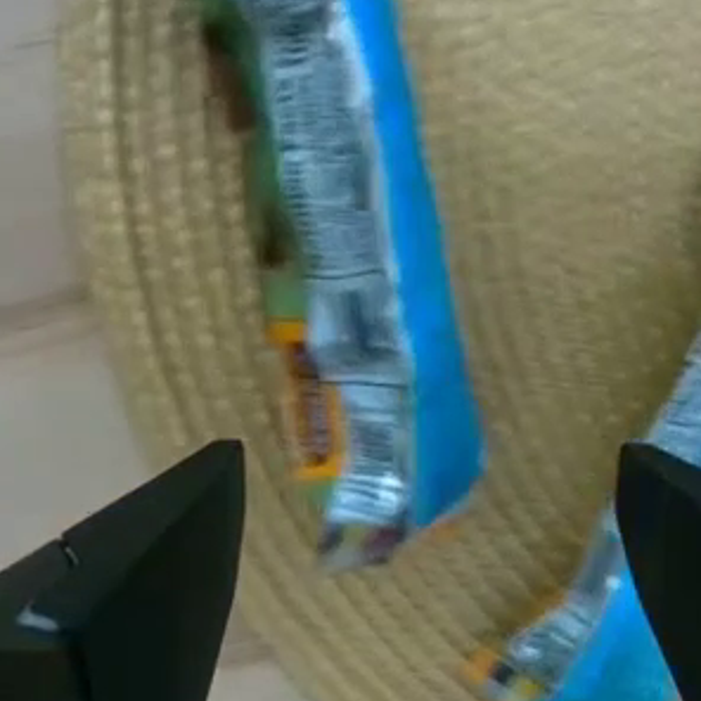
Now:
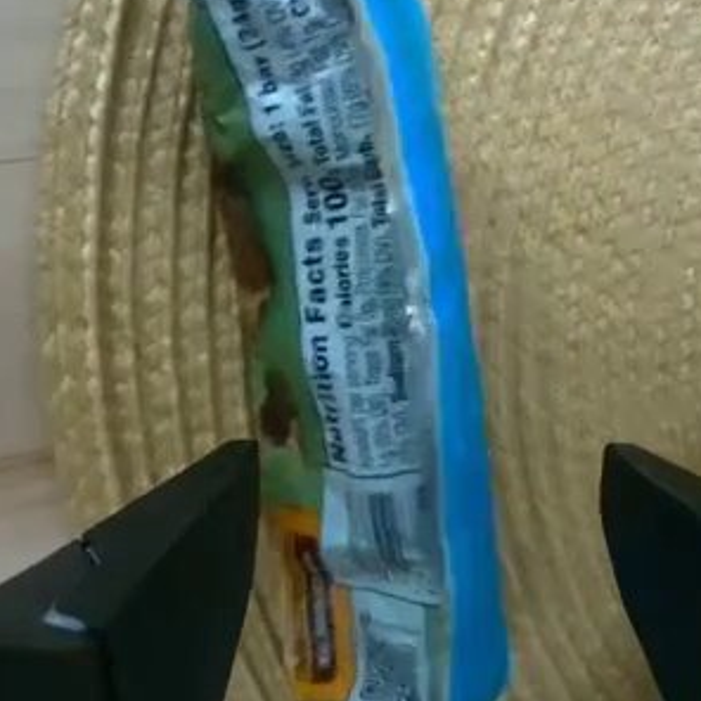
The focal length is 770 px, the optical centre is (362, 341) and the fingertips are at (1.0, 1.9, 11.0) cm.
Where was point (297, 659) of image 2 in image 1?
[299, 452]
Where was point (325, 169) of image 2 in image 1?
[286, 16]
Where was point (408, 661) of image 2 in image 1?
[384, 437]
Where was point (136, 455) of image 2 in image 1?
[158, 289]
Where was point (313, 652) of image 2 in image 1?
[312, 444]
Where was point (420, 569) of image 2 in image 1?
[388, 356]
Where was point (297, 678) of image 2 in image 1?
[298, 465]
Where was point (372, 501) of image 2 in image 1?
[345, 298]
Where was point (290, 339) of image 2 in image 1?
[271, 170]
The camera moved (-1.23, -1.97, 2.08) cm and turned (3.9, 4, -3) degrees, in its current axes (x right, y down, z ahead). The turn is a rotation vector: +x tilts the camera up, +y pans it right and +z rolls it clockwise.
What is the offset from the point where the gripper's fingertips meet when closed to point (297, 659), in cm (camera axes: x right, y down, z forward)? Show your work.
Match in image 1: (299, 452)
Lens distortion: small
With the camera's turn undone = (299, 452) rotated by (-3.9, -4, 3) degrees = (236, 502)
Shift in y = 502 - 659 = -157 px
Pixels from centre = 502 - 341 = 161 px
Depth = (focal length · move down - pixels from centre · move ahead) / shift = (770 · (-1.97) - 161 · 2.08) / (-157) = (-1516.9 - 334.88) / (-157) = -1851.78 / (-157) = 11.8 cm
Right of the camera = (x - centre x) · depth / focal length = (297 - 362) · 11.8 / 770 = -1.0 cm
Down from the camera = (y - centre y) · depth / focal length = (659 - 341) · 11.8 / 770 = 4.9 cm
From the fingertips = (right, down, depth) - fingertips = (-1.0, 4.9, 11.8) - (1.0, 1.9, 11.0) = (-2.0, 3.0, 0.8) cm
Between the fingers? no
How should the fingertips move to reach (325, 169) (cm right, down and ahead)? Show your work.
Match in image 1: (286, 16)
Lens distortion: small
With the camera's turn undone = (286, 16) rotated by (-3.9, -4, 3) degrees = (250, 69)
Shift in y = 69 - 169 = -100 px
Pixels from centre = 69 - 341 = -272 px
Depth = (focal length · move down - pixels from centre · move ahead) / shift = (770 · (-1.97) - (-272) · 2.08) / (-100) = (-1516.9 - (-565.76)) / (-100) = -951.14 / (-100) = 9.5 cm
Right of the camera = (x - centre x) · depth / focal length = (325 - 362) · 9.5 / 770 = -0.5 cm
Down from the camera = (y - centre y) · depth / focal length = (169 - 341) · 9.5 / 770 = -2.1 cm
From the fingertips = (right, down, depth) - fingertips = (-0.5, -2.1, 9.5) - (1.0, 1.9, 11.0) = (-1.5, -4.0, -1.5) cm
Between the fingers? no
